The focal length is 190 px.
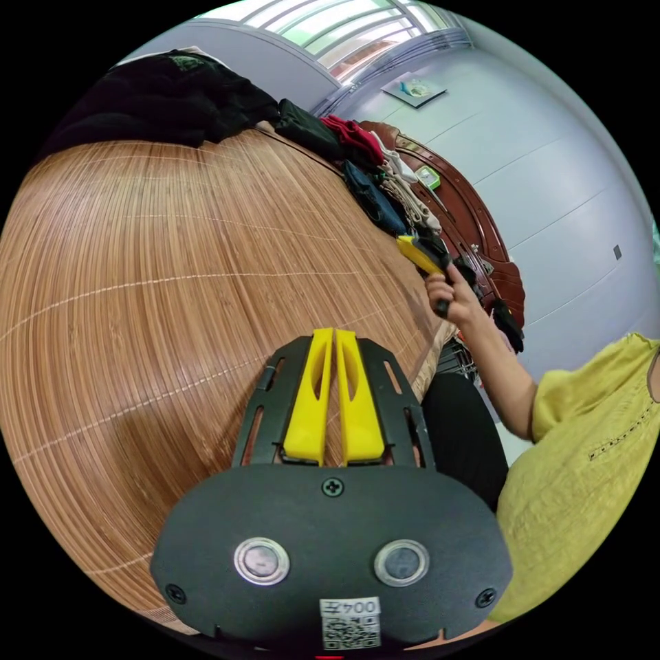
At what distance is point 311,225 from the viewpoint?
338 millimetres

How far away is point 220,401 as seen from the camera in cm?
11.7

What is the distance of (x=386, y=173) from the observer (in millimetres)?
1038

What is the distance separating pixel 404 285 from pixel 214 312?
583 mm

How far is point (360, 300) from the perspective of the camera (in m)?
0.334

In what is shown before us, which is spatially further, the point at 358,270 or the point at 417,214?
the point at 417,214

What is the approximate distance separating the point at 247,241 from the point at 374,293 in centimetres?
26.6

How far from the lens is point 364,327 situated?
30.3 cm

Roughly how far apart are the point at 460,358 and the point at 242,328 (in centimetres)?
152.5

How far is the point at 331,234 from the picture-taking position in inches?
14.94

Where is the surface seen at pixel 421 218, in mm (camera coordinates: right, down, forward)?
(539, -717, 977)

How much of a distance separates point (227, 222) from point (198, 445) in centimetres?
23.2

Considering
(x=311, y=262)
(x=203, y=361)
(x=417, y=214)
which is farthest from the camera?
(x=417, y=214)

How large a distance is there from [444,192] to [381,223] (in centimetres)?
134.1

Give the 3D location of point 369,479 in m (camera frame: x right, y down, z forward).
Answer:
(0.011, 0.043, 0.049)

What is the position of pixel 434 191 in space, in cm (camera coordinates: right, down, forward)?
(98.8, -140.4, 141.1)

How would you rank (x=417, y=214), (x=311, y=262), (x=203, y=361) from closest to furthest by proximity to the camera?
1. (x=203, y=361)
2. (x=311, y=262)
3. (x=417, y=214)

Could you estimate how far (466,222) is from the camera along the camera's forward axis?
1332 mm

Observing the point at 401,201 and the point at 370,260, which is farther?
the point at 401,201

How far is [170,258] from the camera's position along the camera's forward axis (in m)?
0.127

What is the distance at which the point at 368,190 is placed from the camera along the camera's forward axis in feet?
2.348

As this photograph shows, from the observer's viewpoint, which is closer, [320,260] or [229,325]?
[229,325]

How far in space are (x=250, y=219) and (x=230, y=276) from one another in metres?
0.117
